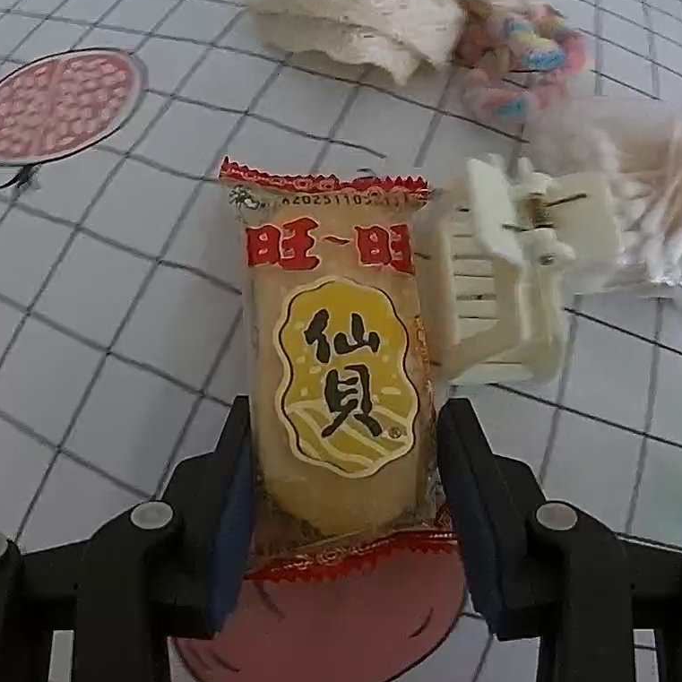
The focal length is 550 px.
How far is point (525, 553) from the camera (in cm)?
7.3
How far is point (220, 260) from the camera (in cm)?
14.8
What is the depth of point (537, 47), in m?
0.157
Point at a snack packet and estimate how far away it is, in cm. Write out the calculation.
Pixel: (341, 403)
Opposite edges: (251, 365), (426, 351)
Apparent span = √((426 - 251)² + (365 - 351)²) = 176 px
True span ≈ 3.6 cm
Depth = focal length × true span / apparent span = 550 × 3.6 / 176 = 11.2 cm
